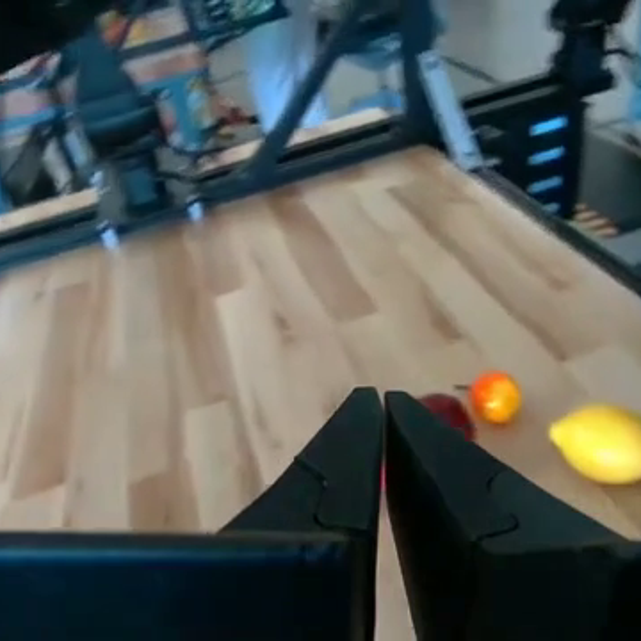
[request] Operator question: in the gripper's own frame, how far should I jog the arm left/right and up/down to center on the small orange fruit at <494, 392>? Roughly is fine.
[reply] Go 0.09 m right and 0.11 m down.
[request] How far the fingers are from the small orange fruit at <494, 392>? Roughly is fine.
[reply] I estimate 0.27 m.
